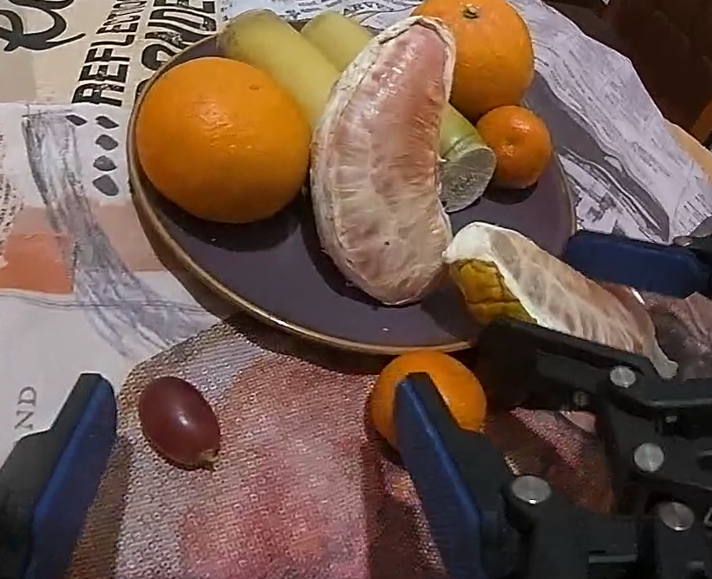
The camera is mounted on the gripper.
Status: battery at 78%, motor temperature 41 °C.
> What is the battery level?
78%
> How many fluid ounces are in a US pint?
A US pint contains 16 US fluid ounces.
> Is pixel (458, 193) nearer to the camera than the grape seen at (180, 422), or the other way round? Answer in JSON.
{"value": "grape seen at (180, 422)"}
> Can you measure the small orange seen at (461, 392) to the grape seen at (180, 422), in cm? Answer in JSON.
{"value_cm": 7.8}
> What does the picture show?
A dark plate of oranges and other fruit sits on a patterned cloth, with a grape and a small orange in front and blue-tipped black gripper parts around them.
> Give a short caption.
Gripper near a fruit plate
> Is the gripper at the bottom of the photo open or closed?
Open
